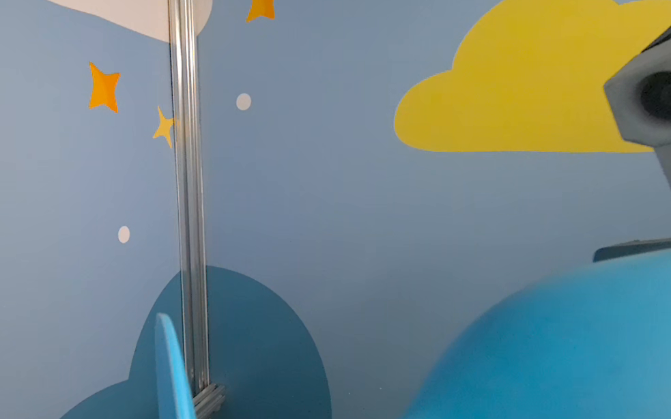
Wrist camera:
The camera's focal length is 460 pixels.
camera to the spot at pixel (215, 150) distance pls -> Its depth is about 77.4 cm.
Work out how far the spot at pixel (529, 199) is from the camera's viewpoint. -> Its depth is about 67.2 cm.
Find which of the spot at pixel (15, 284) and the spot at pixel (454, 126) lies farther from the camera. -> The spot at pixel (454, 126), it's more distant.
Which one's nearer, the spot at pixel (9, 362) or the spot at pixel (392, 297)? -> The spot at pixel (9, 362) is in front.
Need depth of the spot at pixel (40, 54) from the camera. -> Close to 48.8 cm.
